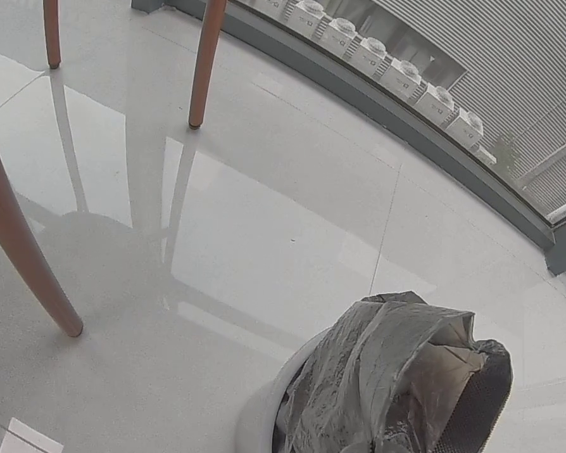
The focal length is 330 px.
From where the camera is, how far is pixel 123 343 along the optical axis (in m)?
0.40

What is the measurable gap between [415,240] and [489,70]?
49.3 centimetres

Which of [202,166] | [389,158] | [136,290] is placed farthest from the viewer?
[389,158]

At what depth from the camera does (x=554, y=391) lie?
591 millimetres

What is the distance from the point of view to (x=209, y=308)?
1.516ft

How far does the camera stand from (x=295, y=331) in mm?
485

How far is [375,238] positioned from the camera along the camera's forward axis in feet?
2.10

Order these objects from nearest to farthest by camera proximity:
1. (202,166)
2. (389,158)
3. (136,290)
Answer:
(136,290)
(202,166)
(389,158)

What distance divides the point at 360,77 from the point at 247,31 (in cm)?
31.7

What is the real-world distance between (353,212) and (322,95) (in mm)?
355

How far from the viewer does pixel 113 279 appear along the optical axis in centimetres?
43.8

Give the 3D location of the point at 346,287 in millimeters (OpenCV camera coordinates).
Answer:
(109, 106, 556)

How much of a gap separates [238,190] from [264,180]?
0.06 meters

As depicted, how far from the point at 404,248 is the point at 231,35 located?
0.70 meters

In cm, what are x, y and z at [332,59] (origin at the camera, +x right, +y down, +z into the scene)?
(11.4, -45.1, 84.5)

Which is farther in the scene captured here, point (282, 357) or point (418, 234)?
point (418, 234)

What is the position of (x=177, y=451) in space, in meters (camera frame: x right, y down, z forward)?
(-0.142, 0.263, 0.344)

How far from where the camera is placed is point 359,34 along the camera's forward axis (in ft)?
2.58

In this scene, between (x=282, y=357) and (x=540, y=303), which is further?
(x=540, y=303)

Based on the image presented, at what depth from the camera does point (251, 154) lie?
64.1 centimetres

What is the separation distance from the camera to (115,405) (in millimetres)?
353

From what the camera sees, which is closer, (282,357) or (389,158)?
(282,357)

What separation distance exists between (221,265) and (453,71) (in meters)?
0.74
